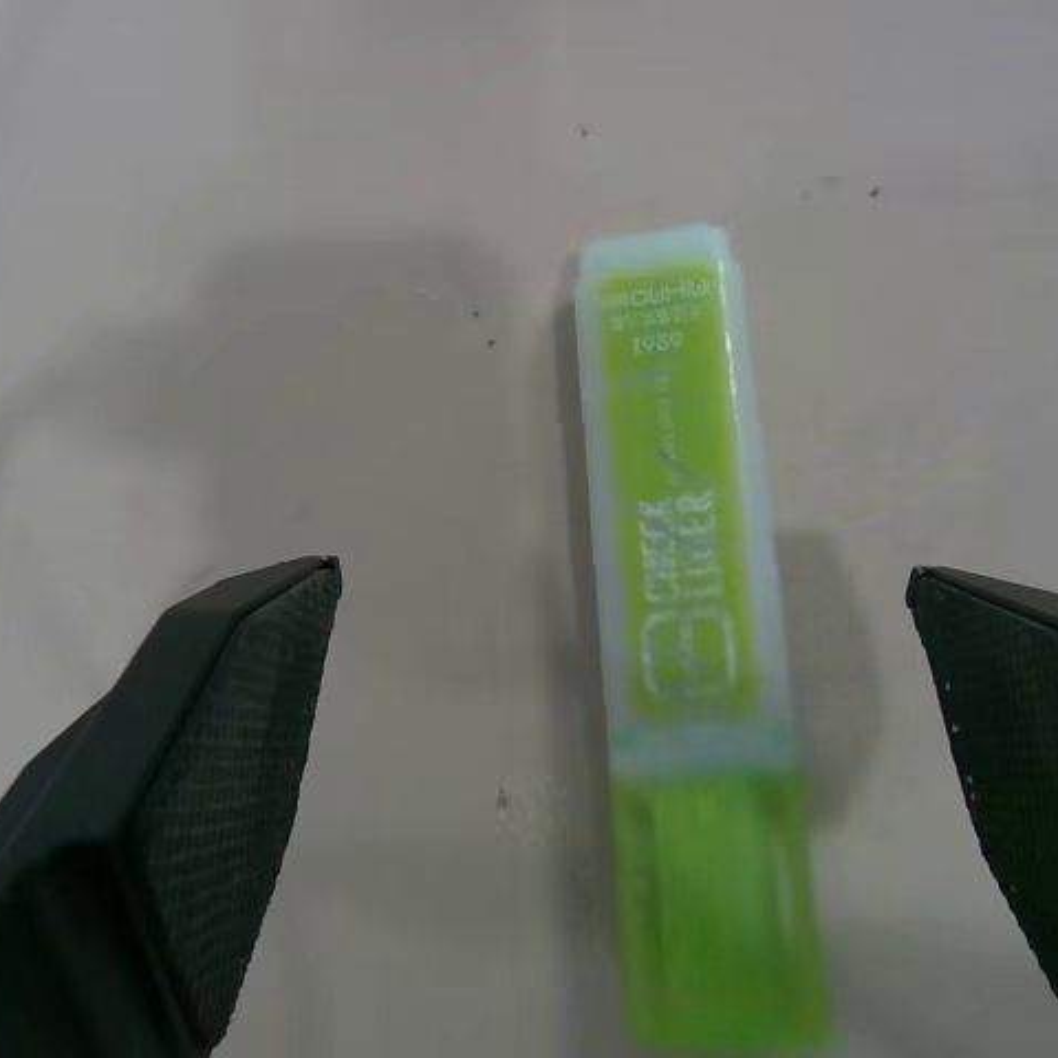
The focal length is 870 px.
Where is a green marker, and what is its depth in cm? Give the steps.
Position in the image: (721, 946)
Endpoints: (601, 652), (781, 633)
Span in the image = sqrt((781 - 601)^2 + (652 - 633)^2) = 181 px
Physical span ≈ 2.3 cm
Distance from the camera = focal length * physical span / span in the image = 870 * 2.3 / 181 = 11.1 cm
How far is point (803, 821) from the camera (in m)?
0.108
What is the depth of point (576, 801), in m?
0.122
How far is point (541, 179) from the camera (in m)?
0.150
